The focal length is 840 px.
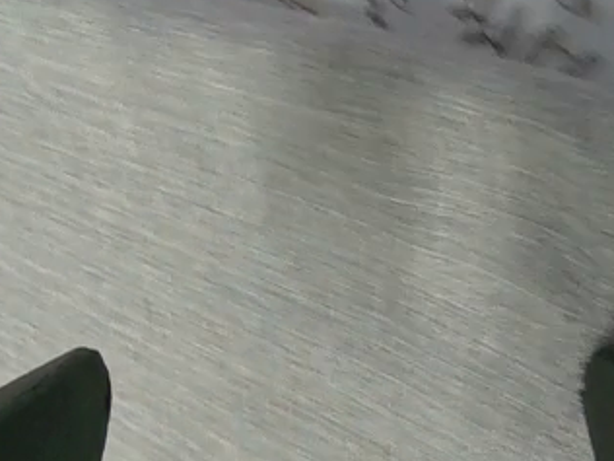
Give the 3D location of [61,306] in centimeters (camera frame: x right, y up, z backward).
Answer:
(-7.5, -2.4, -26.3)

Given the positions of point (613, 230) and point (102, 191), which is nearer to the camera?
point (613, 230)

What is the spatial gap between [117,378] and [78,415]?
126mm

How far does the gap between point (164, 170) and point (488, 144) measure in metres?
0.089

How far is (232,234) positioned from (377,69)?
6.1 centimetres

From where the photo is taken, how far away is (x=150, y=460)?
0.261 meters

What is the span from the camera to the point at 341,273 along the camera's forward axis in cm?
18.2

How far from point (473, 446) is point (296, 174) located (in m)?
0.069

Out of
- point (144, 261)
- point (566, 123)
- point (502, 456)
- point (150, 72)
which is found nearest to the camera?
point (566, 123)

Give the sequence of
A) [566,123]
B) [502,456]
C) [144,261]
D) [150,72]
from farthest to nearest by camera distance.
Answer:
[144,261] > [150,72] > [502,456] > [566,123]

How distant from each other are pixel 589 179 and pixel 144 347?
0.474 feet

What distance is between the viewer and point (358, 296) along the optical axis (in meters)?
0.181

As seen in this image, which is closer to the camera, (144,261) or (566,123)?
(566,123)

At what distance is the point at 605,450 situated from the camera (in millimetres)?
136

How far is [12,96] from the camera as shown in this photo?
0.783ft

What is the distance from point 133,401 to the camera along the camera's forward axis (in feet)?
0.837

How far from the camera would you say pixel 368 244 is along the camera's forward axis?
17.5 cm

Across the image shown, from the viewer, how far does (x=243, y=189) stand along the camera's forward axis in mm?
193

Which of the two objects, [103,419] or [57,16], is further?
[57,16]

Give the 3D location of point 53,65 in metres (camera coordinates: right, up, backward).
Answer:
(-0.065, 0.042, -0.222)

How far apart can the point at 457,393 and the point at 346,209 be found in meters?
0.045

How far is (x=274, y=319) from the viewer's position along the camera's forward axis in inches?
7.92

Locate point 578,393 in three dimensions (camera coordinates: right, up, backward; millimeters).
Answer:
(51, -31, -154)
